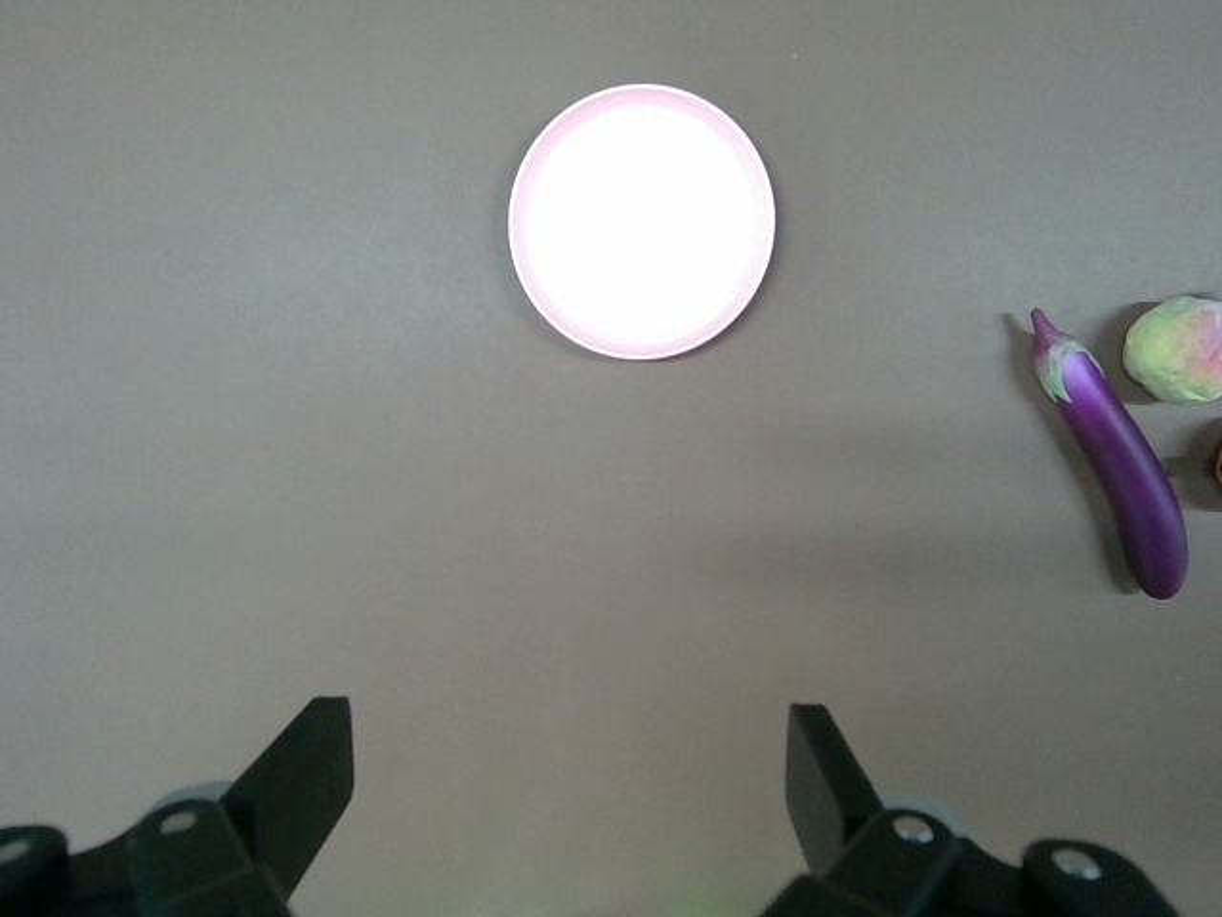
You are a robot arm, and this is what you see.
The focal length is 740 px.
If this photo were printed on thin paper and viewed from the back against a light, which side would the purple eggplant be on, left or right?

left

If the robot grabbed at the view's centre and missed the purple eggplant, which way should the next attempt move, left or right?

right

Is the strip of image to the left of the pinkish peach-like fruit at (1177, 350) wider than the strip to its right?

yes

